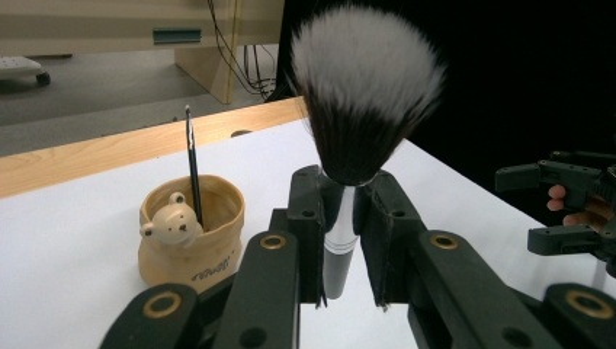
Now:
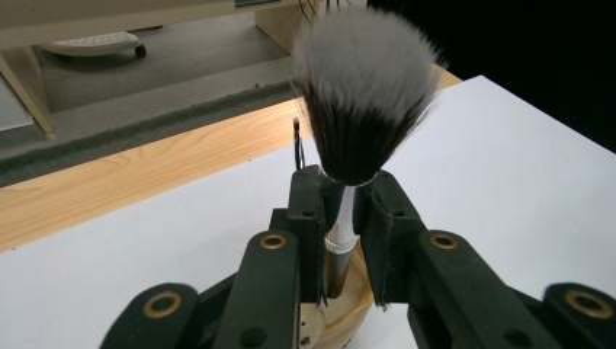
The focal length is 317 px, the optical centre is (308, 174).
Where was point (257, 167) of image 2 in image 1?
[165, 163]
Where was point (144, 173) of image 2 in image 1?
[55, 168]
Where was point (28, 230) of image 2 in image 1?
out of view
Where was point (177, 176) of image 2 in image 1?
[89, 171]
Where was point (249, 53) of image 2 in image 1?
[167, 88]
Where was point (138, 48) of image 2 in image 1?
[41, 76]
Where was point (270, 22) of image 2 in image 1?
[190, 61]
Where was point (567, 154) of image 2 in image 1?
[408, 159]
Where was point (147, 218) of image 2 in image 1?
[59, 199]
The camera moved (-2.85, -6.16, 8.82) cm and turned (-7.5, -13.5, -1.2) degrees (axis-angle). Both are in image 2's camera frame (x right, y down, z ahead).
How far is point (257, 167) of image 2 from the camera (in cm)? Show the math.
Match in image 1: (165, 163)
Lens distortion: small
With the camera's turn undone = (165, 163) rotated by (7.5, 13.5, 1.2) degrees = (247, 121)
Disparity in y = 121 - 167 = -46 px
Pixels from centre = 121 - 174 = -53 px
Depth = (focal length * move down - pixels from centre * move ahead) / disparity = (317 * (-6.16) - (-53) * 8.82) / (-46) = (-1952.72 - (-467.46)) / (-46) = -1485.26 / (-46) = 32.3 cm
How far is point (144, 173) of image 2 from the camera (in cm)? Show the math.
Match in image 1: (55, 168)
Lens distortion: small
With the camera's turn undone = (55, 168) rotated by (7.5, 13.5, 1.2) degrees = (158, 126)
Disparity in y = 126 - 173 = -47 px
Pixels from centre = 126 - 174 = -48 px
Depth = (focal length * move down - pixels from centre * move ahead) / disparity = (317 * (-6.16) - (-48) * 8.82) / (-47) = (-1952.72 - (-423.36)) / (-47) = -1529.36 / (-47) = 32.5 cm
